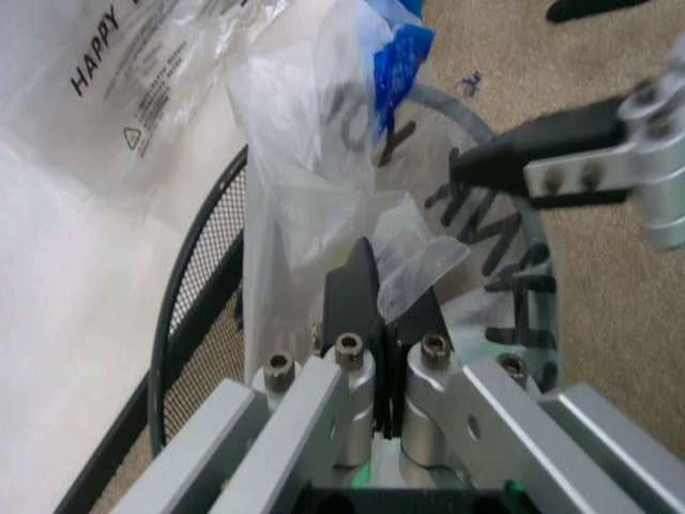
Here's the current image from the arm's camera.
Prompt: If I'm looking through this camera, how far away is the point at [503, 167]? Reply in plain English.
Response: The depth is 12.0 cm.

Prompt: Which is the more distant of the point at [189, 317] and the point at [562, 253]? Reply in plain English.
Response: The point at [189, 317], it's more distant.

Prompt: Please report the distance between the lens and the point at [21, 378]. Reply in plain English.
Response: Around 40.3 cm.

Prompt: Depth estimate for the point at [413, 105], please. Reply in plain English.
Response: Its depth is about 20.3 cm.

